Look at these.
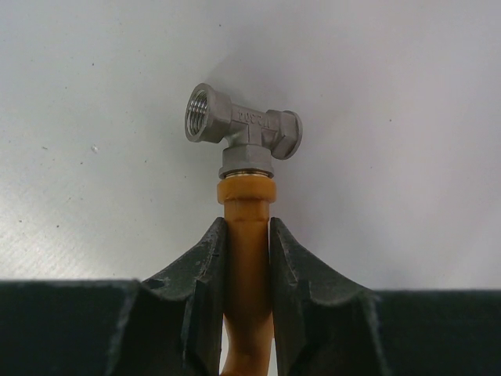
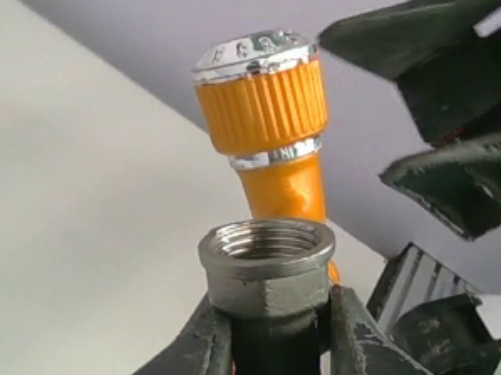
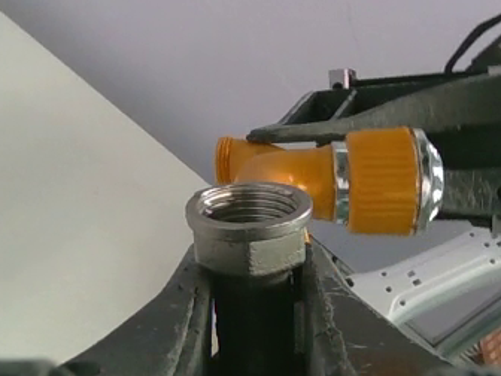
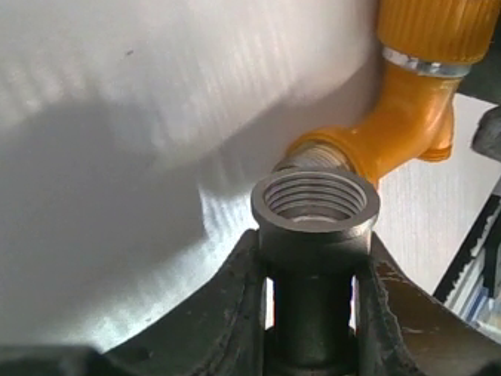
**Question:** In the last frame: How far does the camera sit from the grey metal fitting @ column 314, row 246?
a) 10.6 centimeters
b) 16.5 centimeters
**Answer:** a)

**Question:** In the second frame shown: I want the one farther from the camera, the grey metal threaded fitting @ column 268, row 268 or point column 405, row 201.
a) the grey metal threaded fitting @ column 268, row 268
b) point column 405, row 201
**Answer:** b)

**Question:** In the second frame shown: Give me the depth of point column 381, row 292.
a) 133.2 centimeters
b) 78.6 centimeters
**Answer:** b)

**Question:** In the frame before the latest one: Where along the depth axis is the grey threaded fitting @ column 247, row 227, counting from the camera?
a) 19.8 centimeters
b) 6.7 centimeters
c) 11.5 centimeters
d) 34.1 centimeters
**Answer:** c)

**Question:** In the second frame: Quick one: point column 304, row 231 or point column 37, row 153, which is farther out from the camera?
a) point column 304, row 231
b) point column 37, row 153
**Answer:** b)

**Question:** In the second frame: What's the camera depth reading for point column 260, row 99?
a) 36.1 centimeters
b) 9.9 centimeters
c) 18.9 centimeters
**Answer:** c)

